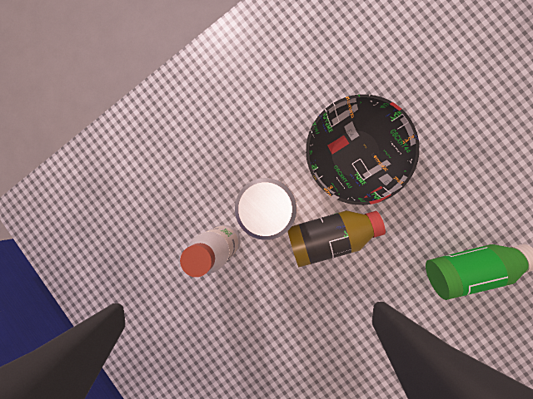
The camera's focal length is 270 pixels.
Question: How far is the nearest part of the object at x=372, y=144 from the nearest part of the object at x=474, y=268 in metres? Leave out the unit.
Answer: 0.091

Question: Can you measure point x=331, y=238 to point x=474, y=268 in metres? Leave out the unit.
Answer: 0.159

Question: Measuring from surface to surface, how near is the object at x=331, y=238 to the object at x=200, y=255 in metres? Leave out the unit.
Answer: 0.065

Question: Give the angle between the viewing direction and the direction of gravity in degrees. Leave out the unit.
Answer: 5

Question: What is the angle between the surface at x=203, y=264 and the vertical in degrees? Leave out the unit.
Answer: 90

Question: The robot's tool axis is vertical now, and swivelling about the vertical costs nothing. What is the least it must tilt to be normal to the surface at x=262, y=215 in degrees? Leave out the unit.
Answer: 0

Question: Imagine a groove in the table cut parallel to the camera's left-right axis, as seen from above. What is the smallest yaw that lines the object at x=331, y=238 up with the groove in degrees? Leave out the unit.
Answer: 17

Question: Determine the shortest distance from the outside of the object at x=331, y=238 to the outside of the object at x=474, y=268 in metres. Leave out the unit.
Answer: 0.063

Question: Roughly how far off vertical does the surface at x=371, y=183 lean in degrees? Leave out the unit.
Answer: 53

